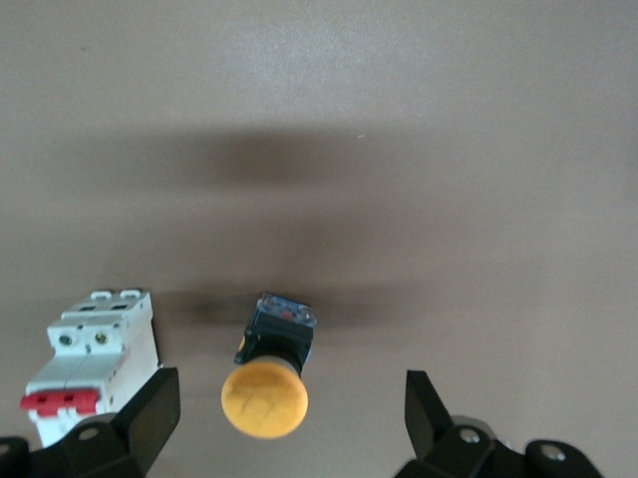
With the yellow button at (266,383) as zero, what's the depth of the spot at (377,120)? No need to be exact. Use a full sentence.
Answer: Measured from the camera, the spot at (377,120) sits behind the yellow button at (266,383) by 4 centimeters.
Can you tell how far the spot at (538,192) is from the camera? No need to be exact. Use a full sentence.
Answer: The spot at (538,192) is at a depth of 23 centimeters.
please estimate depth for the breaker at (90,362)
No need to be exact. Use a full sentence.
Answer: From the lens, the breaker at (90,362) is about 19 centimeters away.
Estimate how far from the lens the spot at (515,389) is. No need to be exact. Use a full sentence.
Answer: The depth at the spot at (515,389) is 27 centimeters.
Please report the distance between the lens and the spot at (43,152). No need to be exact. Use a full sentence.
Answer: The distance between the lens and the spot at (43,152) is 20 centimeters.
